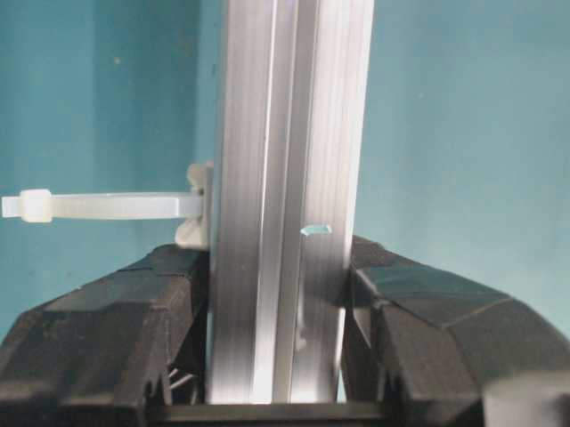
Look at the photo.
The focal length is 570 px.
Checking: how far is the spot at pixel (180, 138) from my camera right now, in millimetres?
about 315 millimetres
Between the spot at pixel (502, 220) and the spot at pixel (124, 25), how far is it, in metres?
about 0.239 metres
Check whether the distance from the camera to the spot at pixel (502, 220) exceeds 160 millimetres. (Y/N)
Y
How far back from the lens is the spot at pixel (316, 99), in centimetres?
about 11.4 centimetres
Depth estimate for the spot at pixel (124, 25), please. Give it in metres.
about 0.303 metres
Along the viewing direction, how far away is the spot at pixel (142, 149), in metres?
about 0.316 metres
